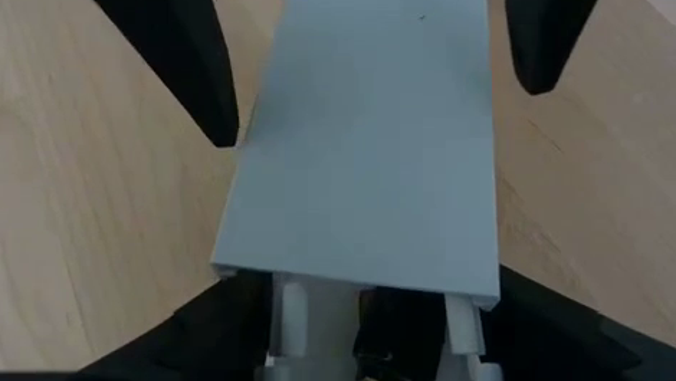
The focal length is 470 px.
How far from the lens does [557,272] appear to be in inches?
5.10

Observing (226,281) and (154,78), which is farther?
(154,78)

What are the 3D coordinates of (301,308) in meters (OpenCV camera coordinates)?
(-0.006, 0.020, 0.080)

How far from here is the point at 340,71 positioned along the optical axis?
94 mm

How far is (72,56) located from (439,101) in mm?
146

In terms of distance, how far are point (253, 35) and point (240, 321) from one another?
12.5cm

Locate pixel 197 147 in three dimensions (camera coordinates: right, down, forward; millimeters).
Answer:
(-46, -14, 152)

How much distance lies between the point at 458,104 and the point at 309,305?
0.047m

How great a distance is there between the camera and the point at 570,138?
0.482ft

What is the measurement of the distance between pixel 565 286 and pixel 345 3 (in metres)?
0.094

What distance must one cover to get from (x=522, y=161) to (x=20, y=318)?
0.510 ft

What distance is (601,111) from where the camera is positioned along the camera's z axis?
0.493ft

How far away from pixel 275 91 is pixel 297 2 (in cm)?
2.5

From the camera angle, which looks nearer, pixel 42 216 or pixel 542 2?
pixel 542 2

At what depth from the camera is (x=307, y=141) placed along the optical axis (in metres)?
0.086

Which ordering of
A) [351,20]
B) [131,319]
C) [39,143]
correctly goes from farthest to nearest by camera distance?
[39,143] > [131,319] > [351,20]

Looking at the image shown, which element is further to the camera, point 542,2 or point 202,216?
point 202,216

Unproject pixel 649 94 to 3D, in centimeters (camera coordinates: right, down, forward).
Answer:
(10.2, -3.2, 15.2)

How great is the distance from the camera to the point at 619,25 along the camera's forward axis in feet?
0.540

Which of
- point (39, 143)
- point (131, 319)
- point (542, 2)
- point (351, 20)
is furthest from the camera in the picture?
point (39, 143)

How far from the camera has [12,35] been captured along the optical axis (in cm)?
17.7

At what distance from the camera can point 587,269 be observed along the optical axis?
5.09 inches

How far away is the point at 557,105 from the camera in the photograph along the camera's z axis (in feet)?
0.500
